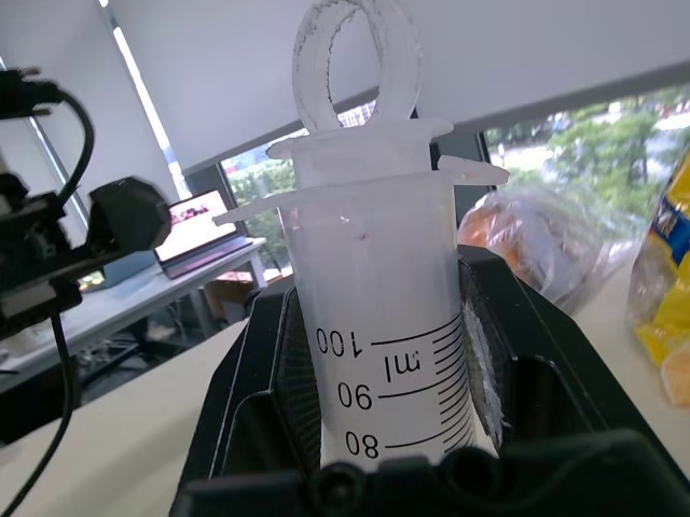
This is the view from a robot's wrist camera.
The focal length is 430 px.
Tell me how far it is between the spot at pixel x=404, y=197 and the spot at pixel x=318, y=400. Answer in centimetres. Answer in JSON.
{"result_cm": 4.3}
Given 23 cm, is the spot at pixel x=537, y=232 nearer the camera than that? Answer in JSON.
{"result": false}
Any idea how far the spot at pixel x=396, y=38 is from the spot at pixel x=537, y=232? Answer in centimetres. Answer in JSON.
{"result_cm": 38.4}
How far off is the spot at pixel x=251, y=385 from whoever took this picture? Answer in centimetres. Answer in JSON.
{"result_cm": 6.2}
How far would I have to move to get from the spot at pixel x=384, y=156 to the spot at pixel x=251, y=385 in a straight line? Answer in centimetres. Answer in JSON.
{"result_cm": 4.3}
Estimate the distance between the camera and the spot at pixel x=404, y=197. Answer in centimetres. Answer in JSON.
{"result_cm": 7.3}
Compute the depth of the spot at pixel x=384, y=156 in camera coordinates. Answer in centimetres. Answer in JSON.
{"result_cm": 7.4}
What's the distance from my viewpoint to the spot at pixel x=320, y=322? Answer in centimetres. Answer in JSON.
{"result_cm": 7.9}
